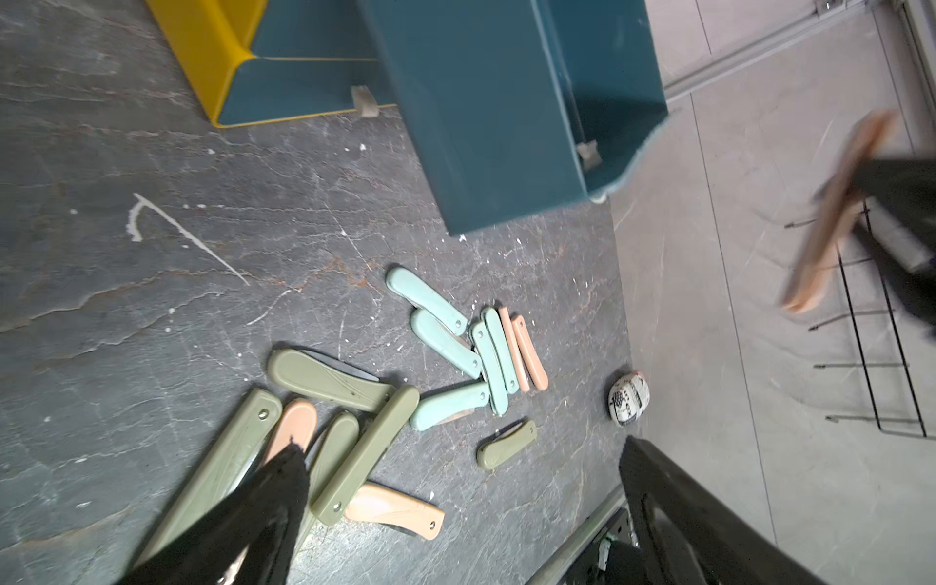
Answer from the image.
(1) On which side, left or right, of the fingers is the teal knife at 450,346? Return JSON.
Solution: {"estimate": "left"}
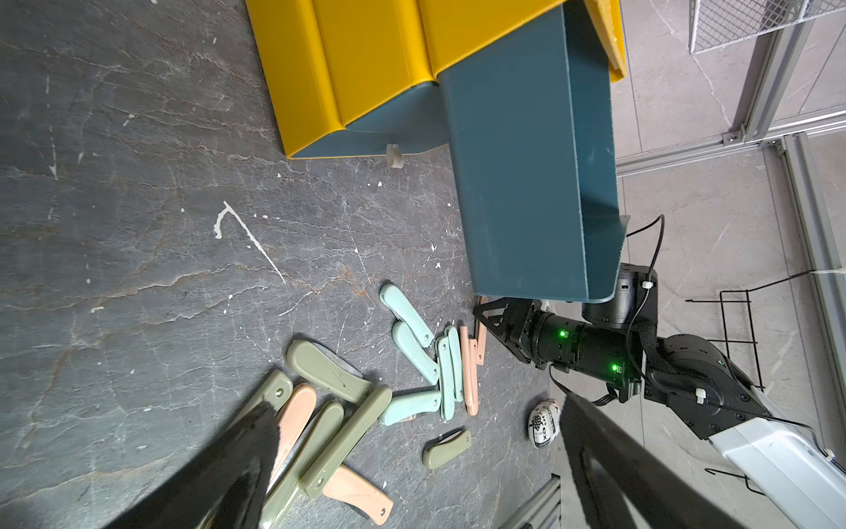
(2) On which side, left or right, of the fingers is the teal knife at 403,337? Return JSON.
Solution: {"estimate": "left"}
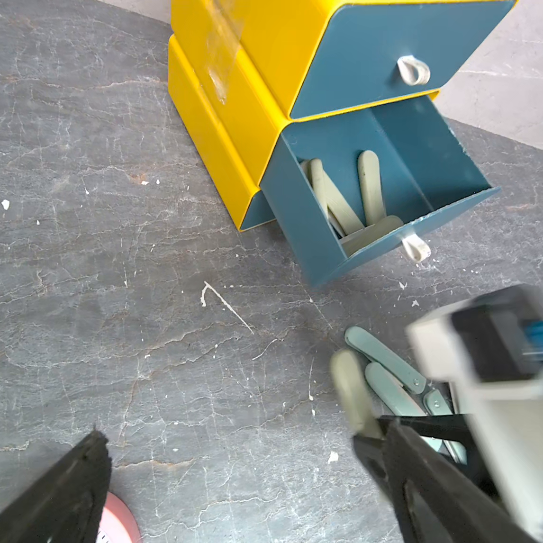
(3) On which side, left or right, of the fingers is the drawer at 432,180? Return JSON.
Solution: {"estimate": "right"}
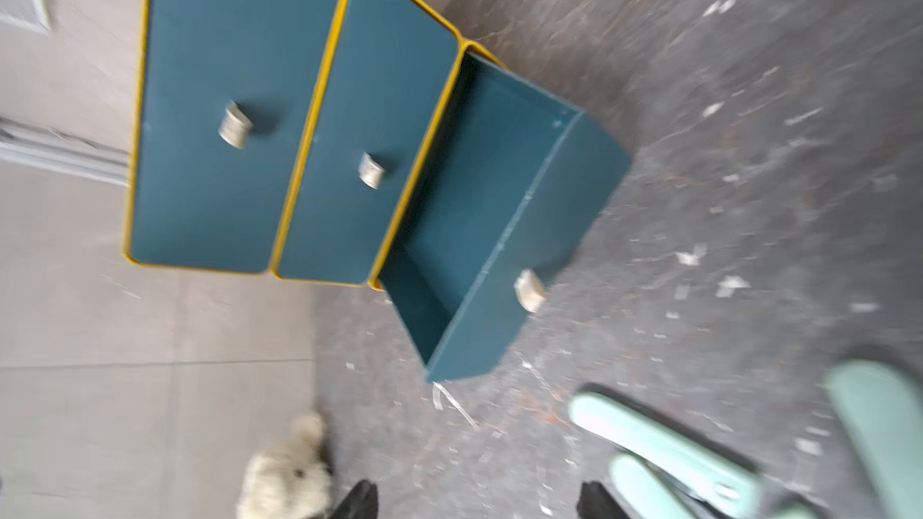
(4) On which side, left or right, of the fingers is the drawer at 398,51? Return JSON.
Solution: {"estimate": "left"}
